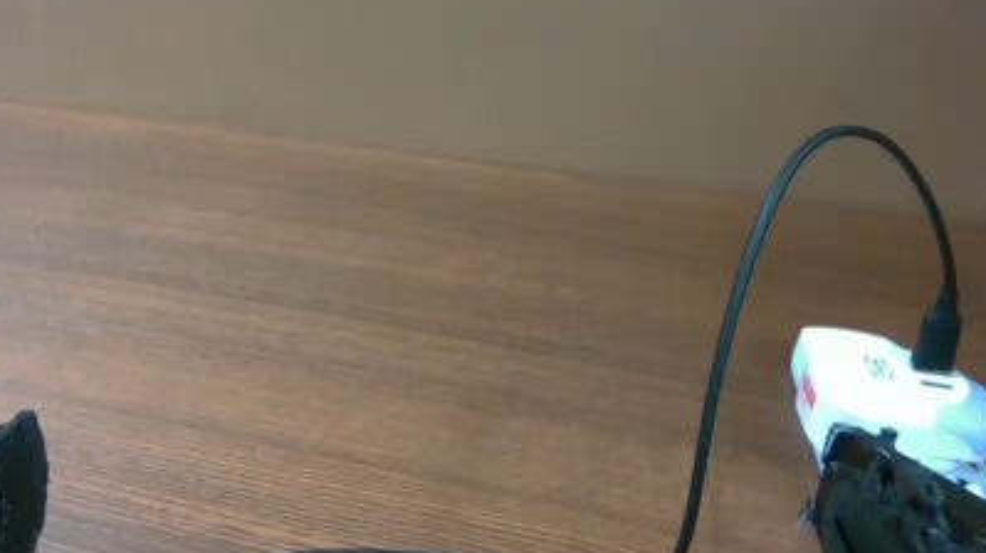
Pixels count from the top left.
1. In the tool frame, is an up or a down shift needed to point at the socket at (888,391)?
In the gripper frame, pointing straight at the socket at (888,391) requires the gripper to move down.
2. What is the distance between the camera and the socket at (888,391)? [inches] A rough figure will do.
The socket at (888,391) lies at roughly 12 inches from the camera.
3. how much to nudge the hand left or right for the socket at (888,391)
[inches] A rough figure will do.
The lateral offset of the socket at (888,391) from the gripper fingertips is 7 inches to the right.
